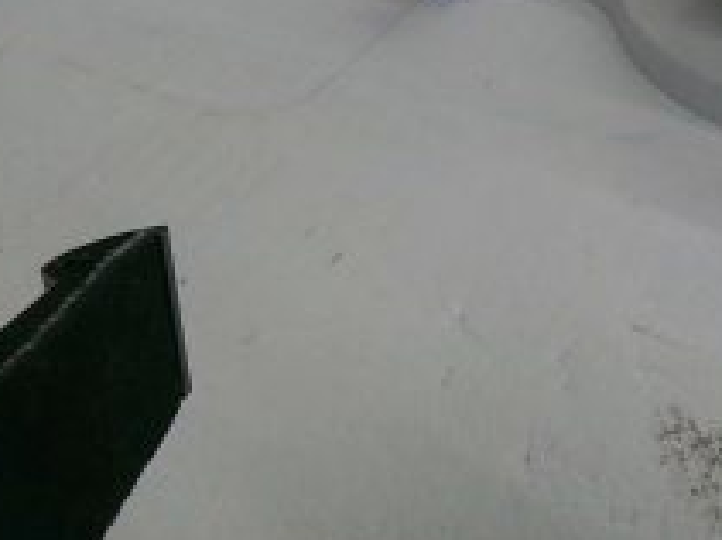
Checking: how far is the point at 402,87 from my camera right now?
0.260 m

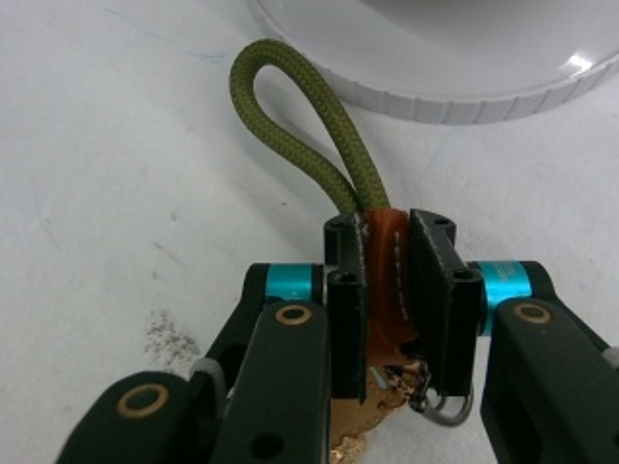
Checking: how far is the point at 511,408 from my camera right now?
0.065 m

